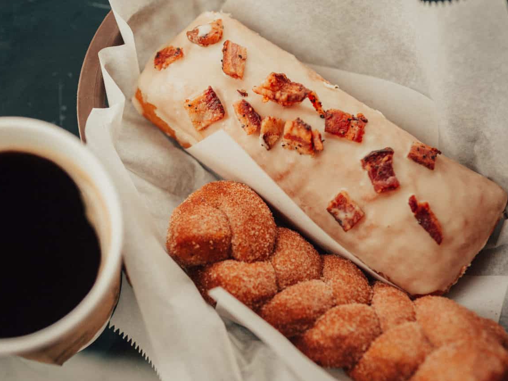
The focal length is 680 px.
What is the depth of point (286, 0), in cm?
31.8
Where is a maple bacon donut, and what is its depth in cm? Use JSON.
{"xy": [320, 154], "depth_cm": 30.3}
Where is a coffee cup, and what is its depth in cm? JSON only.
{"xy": [5, 242], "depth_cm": 24.4}
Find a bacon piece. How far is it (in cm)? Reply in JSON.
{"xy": [281, 90], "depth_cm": 30.4}
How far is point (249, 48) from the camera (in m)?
0.315
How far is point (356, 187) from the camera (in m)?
0.302
